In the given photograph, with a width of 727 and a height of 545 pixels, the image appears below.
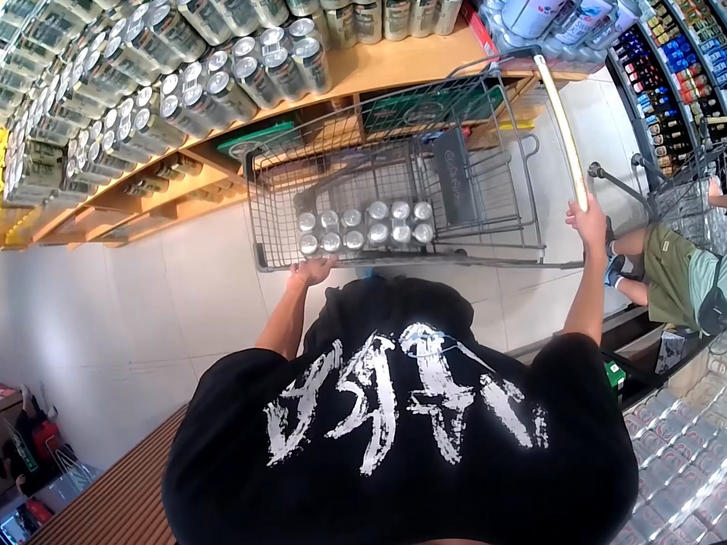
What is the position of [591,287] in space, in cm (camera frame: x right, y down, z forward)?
(39.5, 2.8, 42.0)

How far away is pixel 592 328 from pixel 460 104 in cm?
63.4

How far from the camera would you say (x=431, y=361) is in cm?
35.4

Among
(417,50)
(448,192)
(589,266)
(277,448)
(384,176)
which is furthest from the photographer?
(384,176)

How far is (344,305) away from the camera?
58.2 cm

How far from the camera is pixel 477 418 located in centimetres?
25.2

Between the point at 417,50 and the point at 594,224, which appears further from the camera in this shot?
the point at 417,50

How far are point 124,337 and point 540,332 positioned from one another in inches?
97.41

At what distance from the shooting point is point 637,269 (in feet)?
4.238

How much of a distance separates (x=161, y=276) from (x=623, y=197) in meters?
2.585

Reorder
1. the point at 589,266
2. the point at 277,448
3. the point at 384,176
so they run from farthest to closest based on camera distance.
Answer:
the point at 384,176 → the point at 589,266 → the point at 277,448

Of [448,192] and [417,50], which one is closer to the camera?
[417,50]

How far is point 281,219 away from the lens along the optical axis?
0.979 m

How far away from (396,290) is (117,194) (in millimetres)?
1095

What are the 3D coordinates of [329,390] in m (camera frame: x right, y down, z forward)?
(-0.039, 0.134, 0.327)

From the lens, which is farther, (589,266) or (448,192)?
(448,192)

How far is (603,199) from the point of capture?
122.8 centimetres

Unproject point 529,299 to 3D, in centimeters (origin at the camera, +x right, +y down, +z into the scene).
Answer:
(84.1, 14.2, 138.4)

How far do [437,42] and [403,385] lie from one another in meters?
0.796

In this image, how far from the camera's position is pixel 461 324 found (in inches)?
22.19

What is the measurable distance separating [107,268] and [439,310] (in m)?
1.909

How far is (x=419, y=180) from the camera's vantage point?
0.994 metres

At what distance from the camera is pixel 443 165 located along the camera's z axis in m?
0.815
